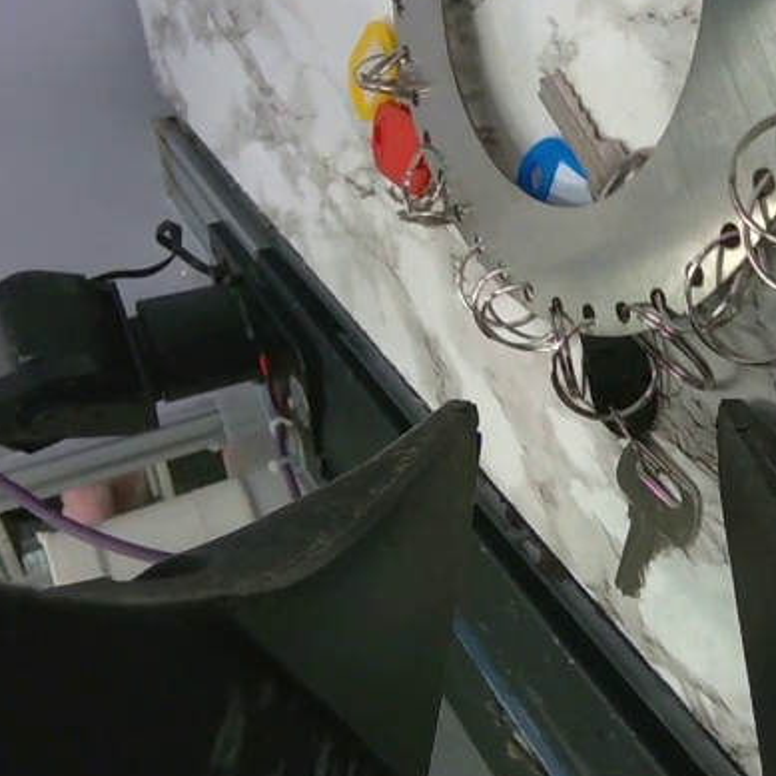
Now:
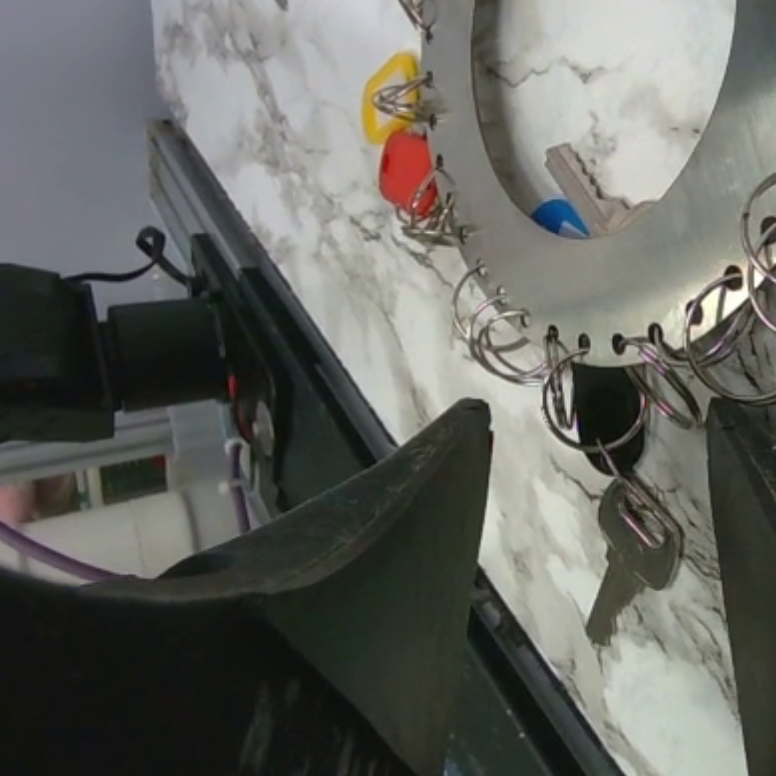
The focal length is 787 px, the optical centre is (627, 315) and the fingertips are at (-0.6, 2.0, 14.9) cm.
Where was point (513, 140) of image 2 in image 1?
[482, 66]
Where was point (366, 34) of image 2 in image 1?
out of view
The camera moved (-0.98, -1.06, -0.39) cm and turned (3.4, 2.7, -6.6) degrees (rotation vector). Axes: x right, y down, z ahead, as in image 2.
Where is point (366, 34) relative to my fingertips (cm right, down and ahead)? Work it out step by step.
Same point in image 1: out of view, so can't triangulate
Depth ≈ 27.1 cm
Right of the camera ≈ -9.1 cm
Down from the camera ≈ -9.8 cm
Offset = (right, down, depth) − fingertips = (-9.1, -9.8, 27.1) − (-0.6, 2.0, 14.9) = (-8.5, -11.8, 12.2) cm
Between the fingers? no
